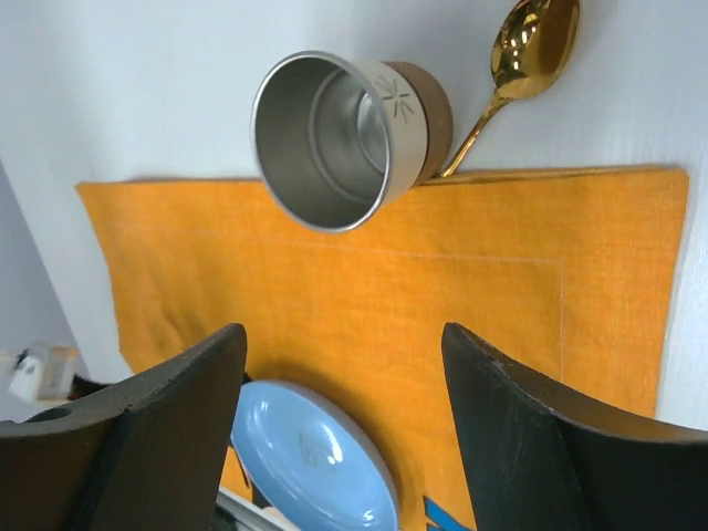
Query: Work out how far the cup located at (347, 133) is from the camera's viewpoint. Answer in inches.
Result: 9.7 inches
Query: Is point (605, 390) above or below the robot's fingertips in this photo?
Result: below
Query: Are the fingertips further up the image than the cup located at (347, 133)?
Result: no
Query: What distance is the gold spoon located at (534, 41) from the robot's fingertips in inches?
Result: 5.6 inches
